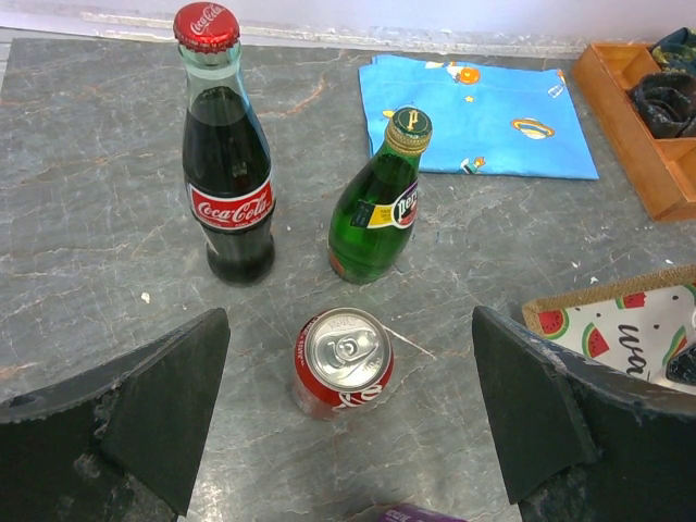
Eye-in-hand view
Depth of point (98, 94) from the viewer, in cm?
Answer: 45.3 cm.
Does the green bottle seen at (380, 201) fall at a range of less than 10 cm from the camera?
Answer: No.
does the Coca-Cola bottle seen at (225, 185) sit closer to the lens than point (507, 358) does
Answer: No.
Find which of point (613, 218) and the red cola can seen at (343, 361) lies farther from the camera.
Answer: Point (613, 218).
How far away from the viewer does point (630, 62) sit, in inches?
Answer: 23.9 in.
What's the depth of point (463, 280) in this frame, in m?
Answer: 0.430 m.
